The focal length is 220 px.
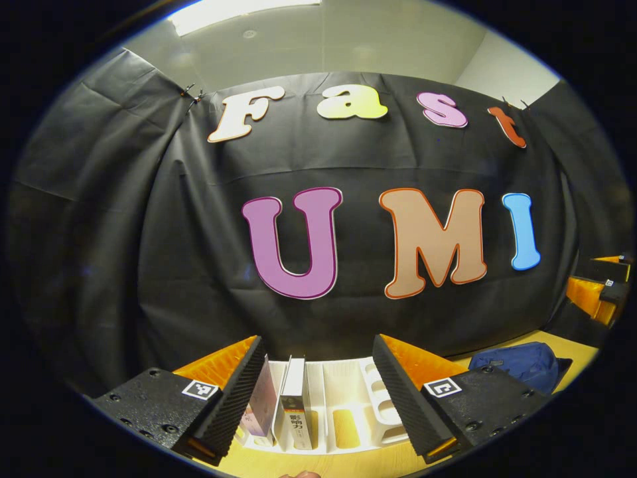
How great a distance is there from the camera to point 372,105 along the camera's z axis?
0.552 meters

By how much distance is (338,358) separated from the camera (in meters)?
0.545

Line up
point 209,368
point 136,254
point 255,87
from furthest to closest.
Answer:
point 255,87, point 136,254, point 209,368

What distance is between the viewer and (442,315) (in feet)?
1.620

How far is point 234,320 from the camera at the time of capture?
1.900ft

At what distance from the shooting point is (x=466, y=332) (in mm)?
488

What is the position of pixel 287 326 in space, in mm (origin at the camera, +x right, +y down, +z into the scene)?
(-90, 292, 569)

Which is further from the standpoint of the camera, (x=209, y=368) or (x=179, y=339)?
(x=179, y=339)

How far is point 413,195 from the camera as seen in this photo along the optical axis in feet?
1.606

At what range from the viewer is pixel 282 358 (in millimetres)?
582

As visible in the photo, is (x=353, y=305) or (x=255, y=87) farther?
(x=255, y=87)

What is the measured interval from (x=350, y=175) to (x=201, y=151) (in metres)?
0.531

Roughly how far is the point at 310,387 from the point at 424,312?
1.210 ft

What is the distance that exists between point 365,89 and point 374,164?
15.00 inches

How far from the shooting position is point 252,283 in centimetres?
57.9

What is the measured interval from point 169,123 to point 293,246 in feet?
2.509

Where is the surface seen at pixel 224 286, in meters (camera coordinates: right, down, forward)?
(-0.281, 0.160, 0.577)

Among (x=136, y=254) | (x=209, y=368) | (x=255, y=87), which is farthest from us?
(x=255, y=87)

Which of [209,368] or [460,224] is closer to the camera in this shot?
[209,368]

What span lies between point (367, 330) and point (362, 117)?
2.351ft

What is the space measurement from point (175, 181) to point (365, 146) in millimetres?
598

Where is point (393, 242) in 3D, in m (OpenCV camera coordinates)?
(0.184, 0.010, 0.501)

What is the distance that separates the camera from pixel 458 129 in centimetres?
49.9
